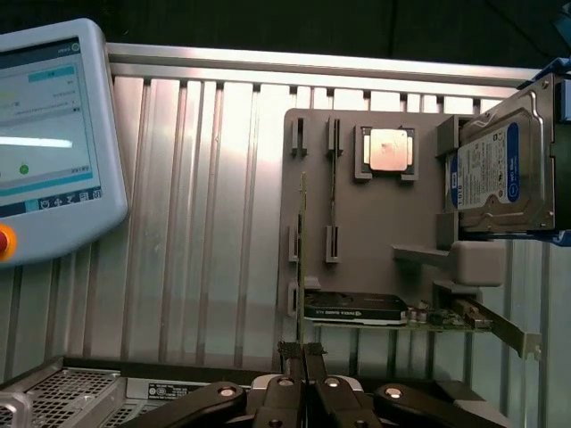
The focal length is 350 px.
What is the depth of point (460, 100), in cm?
37.8
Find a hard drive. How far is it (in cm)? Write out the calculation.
Pixel: (502, 191)
Endpoints: (508, 99), (508, 233)
Span in the image = 233 - 99 = 134 px
Real span ≈ 10.1 cm
Depth = focal length × real span / span in the image = 350 × 10.1 / 134 = 26.4 cm
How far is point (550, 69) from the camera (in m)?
0.23
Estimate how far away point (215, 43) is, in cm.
123.8
